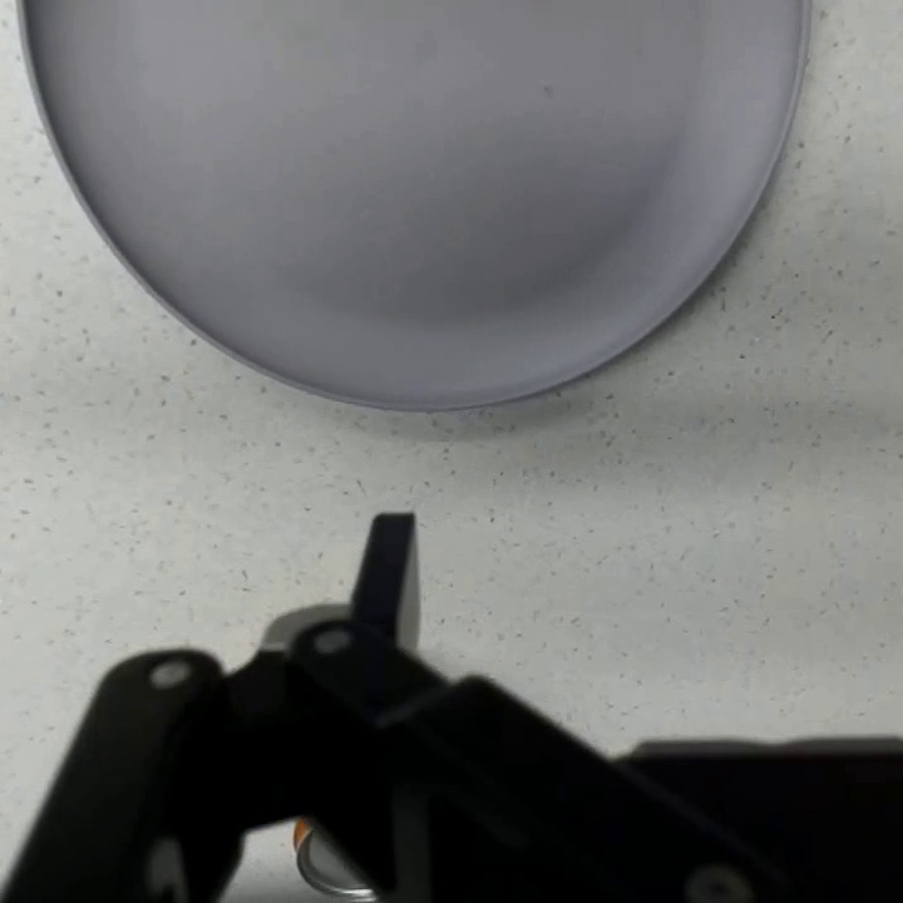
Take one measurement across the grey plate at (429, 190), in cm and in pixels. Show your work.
Actual size: about 24.8 cm
Edge pixels: (82, 205), (756, 205)
Size in pixels = 756 - 82 = 674 px
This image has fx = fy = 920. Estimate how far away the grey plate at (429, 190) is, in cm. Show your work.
Depth = focal length * actual size / size in pixels = 920 * 24.8 / 674 = 33.9 cm
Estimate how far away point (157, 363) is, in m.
0.37
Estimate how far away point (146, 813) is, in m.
0.08
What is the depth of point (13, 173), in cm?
32.8
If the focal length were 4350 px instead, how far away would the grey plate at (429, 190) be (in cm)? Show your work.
Depth = focal length * actual size / size in pixels = 4350 * 24.8 / 674 = 160.1 cm
